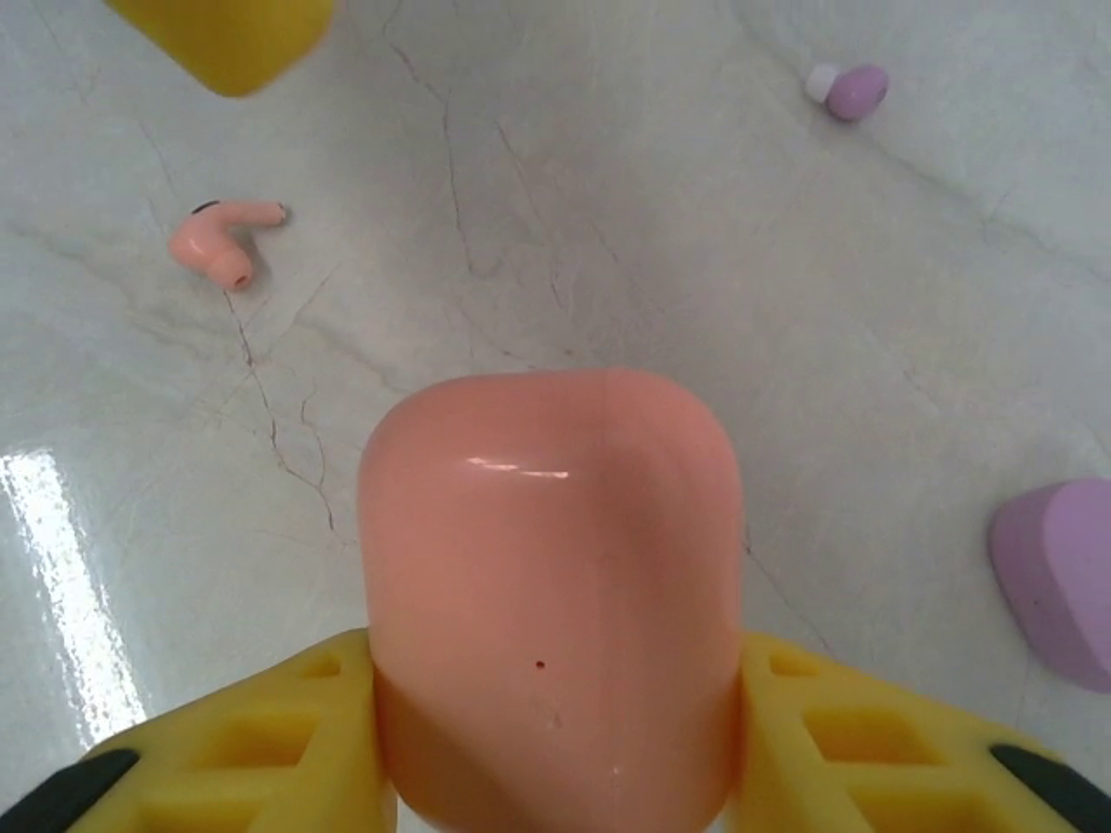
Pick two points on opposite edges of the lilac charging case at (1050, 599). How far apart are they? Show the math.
Actual size ≈ 5.0 cm
Endpoints: (1050, 486), (1050, 665)
Size in the image = 665 − 486 = 179 px
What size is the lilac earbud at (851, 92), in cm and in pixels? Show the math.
Actual size ≈ 2.6 cm
Endpoints: (806, 92), (886, 92)
Size in the image = 886 − 806 = 80 px
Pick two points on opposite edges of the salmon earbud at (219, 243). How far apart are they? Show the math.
Actual size ≈ 2.3 cm
Endpoints: (203, 273), (243, 201)
Size in the image = √((243 − 203)² + (273 − 201)²) = 82 px
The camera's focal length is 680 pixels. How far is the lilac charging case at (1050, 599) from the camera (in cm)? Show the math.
Distance = focal length × actual size ÷ size in the image = 680 × 5.0 ÷ 179 = 19.0 cm
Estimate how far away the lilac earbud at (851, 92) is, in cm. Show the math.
Distance = focal length × actual size ÷ size in the image = 680 × 2.6 ÷ 80 = 22.1 cm
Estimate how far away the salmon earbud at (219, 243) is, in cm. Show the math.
Distance = focal length × actual size ÷ size in the image = 680 × 2.3 ÷ 82 = 19.1 cm
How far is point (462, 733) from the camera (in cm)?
7.3
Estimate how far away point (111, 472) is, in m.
0.172
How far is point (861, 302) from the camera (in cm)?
22.1
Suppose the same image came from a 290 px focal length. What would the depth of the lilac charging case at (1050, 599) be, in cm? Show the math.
Distance = focal length × actual size ÷ size in the image = 290 × 5.0 ÷ 179 = 8.1 cm
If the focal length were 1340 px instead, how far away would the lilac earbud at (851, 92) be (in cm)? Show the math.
Distance = focal length × actual size ÷ size in the image = 1340 × 2.6 ÷ 80 = 43.5 cm
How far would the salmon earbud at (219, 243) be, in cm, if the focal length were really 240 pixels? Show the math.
Distance = focal length × actual size ÷ size in the image = 240 × 2.3 ÷ 82 = 6.7 cm
